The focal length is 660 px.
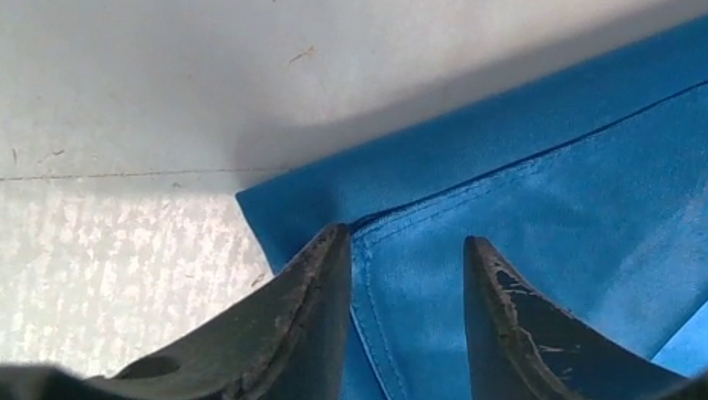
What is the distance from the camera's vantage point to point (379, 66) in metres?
0.145

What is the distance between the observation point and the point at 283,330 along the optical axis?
91 mm

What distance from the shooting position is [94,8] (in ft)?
0.387

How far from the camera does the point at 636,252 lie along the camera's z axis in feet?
0.659

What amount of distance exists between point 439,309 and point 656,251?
0.077 meters

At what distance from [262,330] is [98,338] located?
81 millimetres

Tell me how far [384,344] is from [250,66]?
8.7 cm

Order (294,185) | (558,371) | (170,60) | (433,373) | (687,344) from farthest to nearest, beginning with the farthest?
1. (687,344)
2. (433,373)
3. (294,185)
4. (170,60)
5. (558,371)

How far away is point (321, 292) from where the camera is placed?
0.108 metres

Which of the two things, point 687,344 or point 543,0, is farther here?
point 687,344

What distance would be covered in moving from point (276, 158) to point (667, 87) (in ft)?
0.340

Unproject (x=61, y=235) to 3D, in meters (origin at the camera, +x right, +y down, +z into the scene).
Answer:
(-0.059, 0.007, 0.140)

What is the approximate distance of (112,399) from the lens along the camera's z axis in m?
0.042

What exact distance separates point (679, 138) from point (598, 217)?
0.032 m

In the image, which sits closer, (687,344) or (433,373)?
(433,373)

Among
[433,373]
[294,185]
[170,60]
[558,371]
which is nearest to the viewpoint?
[558,371]

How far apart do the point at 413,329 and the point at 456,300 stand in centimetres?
1.4

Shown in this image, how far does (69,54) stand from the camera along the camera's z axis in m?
0.121

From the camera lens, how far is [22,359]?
0.153 metres

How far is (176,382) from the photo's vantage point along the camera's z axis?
7.1 cm

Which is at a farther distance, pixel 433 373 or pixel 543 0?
pixel 433 373

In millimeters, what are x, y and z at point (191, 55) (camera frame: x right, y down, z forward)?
(-31, -28, 129)

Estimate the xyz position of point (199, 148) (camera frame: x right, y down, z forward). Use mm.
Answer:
(-32, -11, 140)
